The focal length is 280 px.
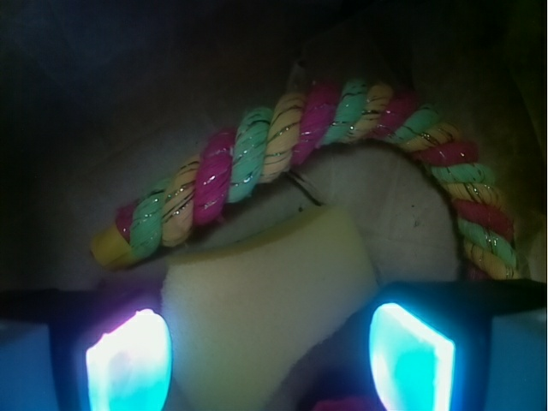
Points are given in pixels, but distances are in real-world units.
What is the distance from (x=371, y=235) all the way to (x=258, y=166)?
5.5 cm

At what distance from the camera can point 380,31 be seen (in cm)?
9.1

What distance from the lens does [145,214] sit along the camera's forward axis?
70 millimetres

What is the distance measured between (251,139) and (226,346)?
5.9 cm

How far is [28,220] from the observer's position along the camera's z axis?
77 mm

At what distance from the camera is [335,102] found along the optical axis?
0.240 ft

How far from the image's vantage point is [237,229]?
0.090 meters

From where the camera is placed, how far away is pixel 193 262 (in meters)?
0.081

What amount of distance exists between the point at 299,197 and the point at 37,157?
0.079 meters

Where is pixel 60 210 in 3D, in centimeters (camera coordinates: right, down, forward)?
(-5.8, 0.0, 7.9)

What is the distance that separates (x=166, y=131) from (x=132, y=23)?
3.0 centimetres

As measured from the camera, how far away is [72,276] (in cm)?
7.9

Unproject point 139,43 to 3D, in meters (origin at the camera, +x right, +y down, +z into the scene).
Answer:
(-0.033, -0.045, 0.074)

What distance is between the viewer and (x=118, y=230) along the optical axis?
2.82 inches

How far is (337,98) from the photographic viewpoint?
0.074 metres

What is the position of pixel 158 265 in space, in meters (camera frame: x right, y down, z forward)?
(-0.030, 0.017, 0.083)

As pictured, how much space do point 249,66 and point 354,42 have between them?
38 millimetres

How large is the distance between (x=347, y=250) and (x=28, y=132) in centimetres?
9.9
